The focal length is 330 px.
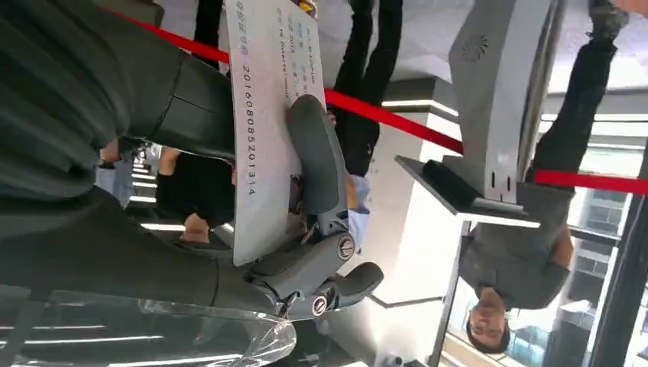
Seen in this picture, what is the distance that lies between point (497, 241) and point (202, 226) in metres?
1.557

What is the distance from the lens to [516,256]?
1.663m

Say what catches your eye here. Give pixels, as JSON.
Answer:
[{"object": "card", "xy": [267, 115]}]

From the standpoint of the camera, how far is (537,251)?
5.316ft

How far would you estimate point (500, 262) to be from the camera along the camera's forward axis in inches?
66.92

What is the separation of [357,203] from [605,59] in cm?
137.9

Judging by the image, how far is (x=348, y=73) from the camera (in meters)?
1.771

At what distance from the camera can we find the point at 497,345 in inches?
65.26

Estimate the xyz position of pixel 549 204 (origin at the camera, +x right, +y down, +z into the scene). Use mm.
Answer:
(1097, 90, 1603)

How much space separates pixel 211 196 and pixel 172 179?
226 mm

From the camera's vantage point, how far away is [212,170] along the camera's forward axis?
5.671 ft

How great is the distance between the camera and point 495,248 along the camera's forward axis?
1717mm

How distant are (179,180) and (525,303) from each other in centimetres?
188.8

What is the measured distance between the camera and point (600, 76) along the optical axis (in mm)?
1574

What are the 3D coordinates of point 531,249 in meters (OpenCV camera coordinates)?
(1.026, 0.315, 1.628)
